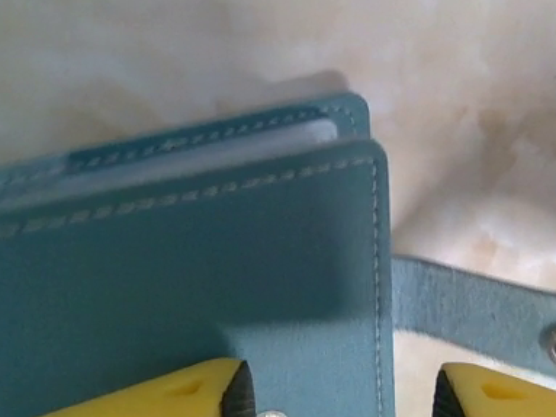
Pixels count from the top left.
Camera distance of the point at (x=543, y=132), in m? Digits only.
0.152
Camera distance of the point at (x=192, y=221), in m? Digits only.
0.088
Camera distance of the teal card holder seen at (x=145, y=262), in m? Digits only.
0.089
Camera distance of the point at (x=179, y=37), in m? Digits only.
0.103
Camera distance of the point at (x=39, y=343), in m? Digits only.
0.090
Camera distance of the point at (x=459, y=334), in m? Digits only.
0.132
